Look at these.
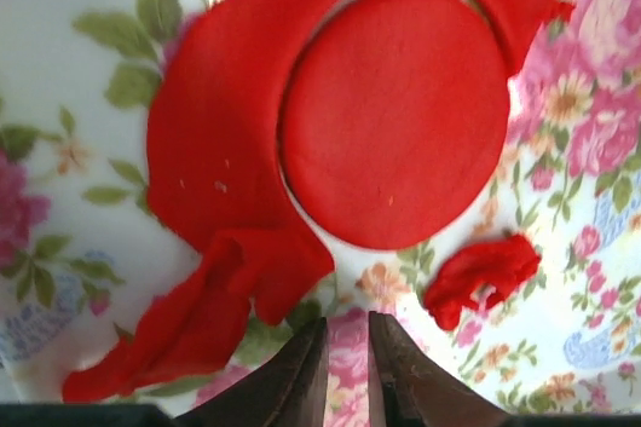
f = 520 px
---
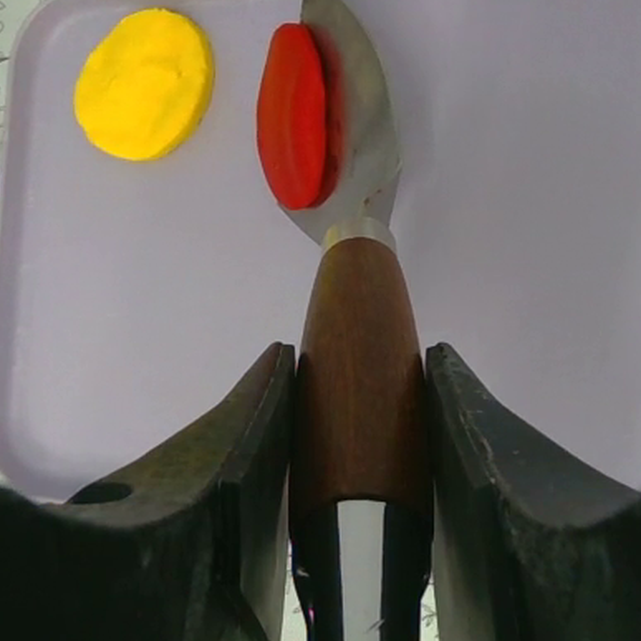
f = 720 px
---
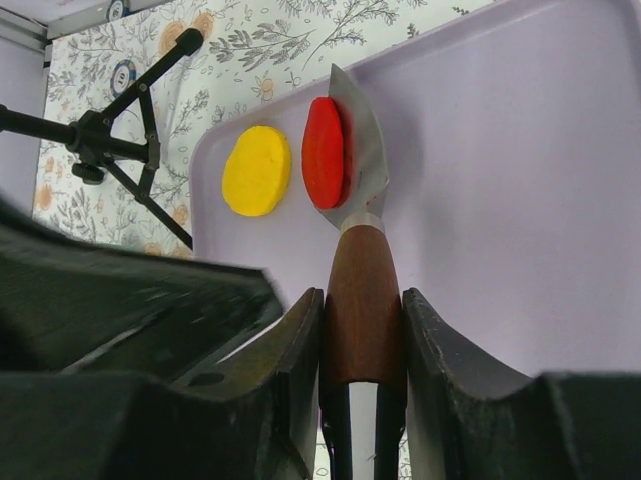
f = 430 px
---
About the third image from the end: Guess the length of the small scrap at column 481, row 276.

About 0.038 meters

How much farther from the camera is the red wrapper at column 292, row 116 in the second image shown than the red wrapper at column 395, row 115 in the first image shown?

0.115 meters

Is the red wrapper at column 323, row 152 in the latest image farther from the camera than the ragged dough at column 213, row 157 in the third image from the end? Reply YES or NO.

YES

